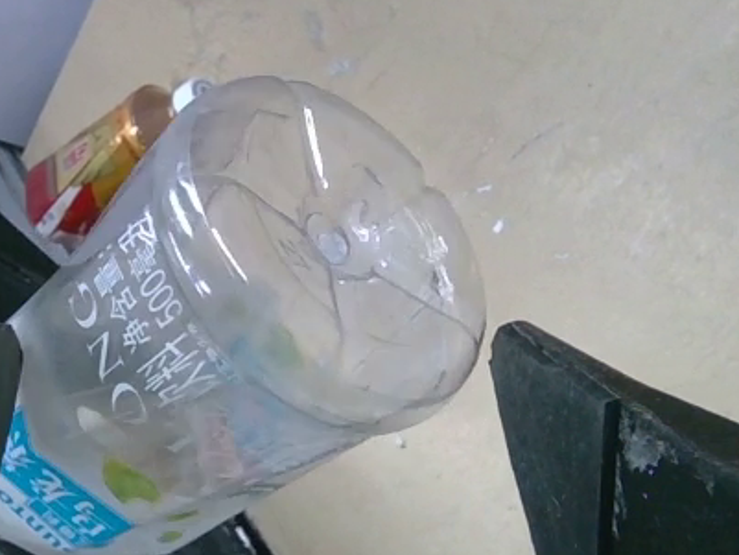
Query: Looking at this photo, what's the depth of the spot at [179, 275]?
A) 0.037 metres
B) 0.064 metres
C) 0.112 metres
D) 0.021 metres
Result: C) 0.112 metres
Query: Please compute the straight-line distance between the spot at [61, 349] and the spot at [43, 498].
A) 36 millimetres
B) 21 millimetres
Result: A) 36 millimetres
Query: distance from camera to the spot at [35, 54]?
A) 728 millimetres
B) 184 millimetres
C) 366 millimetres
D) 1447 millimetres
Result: A) 728 millimetres
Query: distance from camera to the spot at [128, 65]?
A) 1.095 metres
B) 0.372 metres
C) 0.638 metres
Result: C) 0.638 metres
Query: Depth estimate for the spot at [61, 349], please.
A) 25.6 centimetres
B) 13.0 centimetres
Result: B) 13.0 centimetres
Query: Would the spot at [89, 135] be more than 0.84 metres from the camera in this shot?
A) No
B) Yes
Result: A) No
